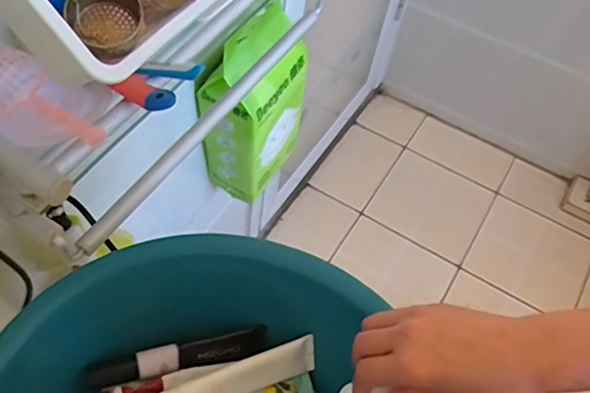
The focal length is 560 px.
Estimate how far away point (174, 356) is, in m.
0.516
